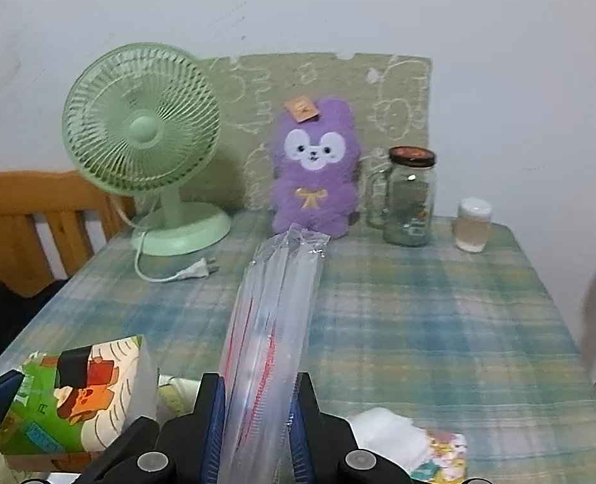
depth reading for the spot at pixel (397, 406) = 32.6 cm
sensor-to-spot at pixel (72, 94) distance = 41.2 cm
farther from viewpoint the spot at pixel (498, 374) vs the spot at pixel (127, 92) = the spot at pixel (127, 92)
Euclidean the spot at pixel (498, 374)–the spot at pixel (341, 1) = 55.5 cm
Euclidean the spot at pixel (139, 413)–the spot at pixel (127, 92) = 42.8 cm
